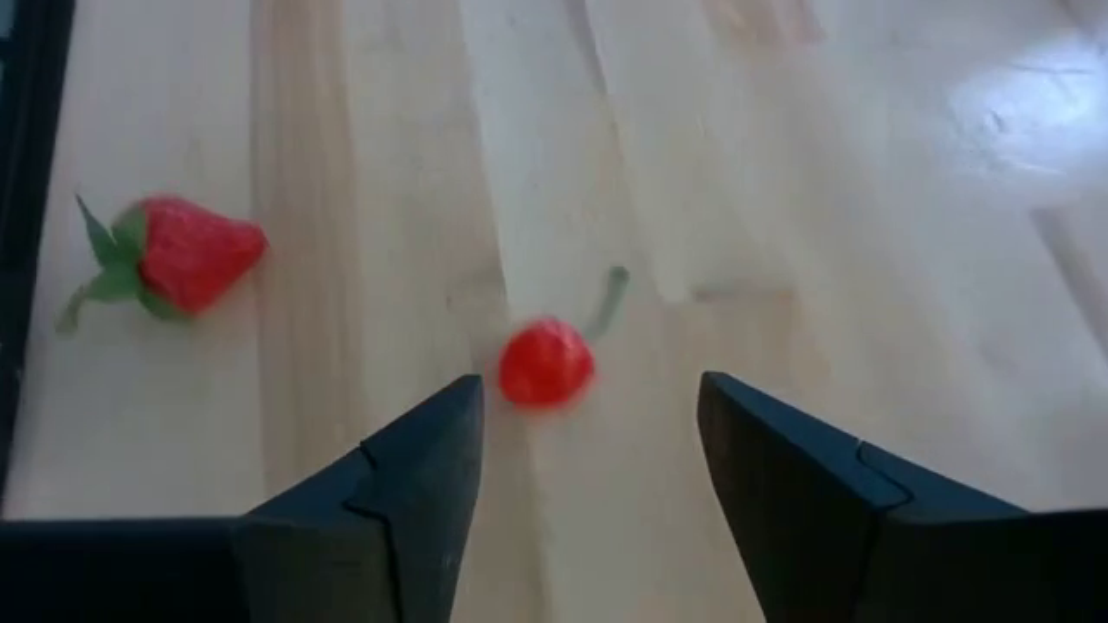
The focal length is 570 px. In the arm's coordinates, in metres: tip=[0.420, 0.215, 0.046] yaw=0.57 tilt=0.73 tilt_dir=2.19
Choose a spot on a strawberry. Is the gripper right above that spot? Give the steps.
Strawberry: pixel (173, 256)
Spot straight below the gripper: (597, 440)
Error right in the picture ≈ -0.110 m
Error up in the picture ≈ 0.043 m
Picture right, in the arm's axes = (cos(yaw), sin(yaw)) = (cos(0.57), sin(0.57)) = (0.842, 0.540)
Picture up, in the arm's axes = (-sin(yaw), cos(yaw)) = (-0.540, 0.842)
Move = error right * picture right + error up * picture up = -0.110 * (0.842, 0.540) + 0.043 * (-0.540, 0.842) = (-0.116, -0.023) m
Target = tip + move = (0.420, 0.215) + (-0.116, -0.023) = (0.304, 0.192) m
Distance to move = sqrt((-0.116)^2 + (-0.023)^2) = 0.118 m
Lined up (within 0.02 m)? 0.118 >= 0.02, so no
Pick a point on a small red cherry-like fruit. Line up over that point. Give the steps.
Small red cherry-like fruit: pixel (546, 362)
Spot straight below the gripper: (597, 440)
Error right in the picture ≈ -0.013 m
Error up in the picture ≈ 0.018 m
Picture right, in the arm's axes = (cos(yaw), sin(yaw)) = (cos(0.57), sin(0.57)) = (0.842, 0.540)
Picture up, in the arm's axes = (-sin(yaw), cos(yaw)) = (-0.540, 0.842)
Move = error right * picture right + error up * picture up = -0.013 * (0.842, 0.540) + 0.018 * (-0.540, 0.842) = (-0.021, 0.008) m
Target = tip + move = (0.420, 0.215) + (-0.021, 0.008) = (0.399, 0.223) m
Distance to move = sqrt((-0.021)^2 + 0.008^2) = 0.022 m
Lined up to begin with (within 0.02 m)? 0.022 >= 0.02, so no
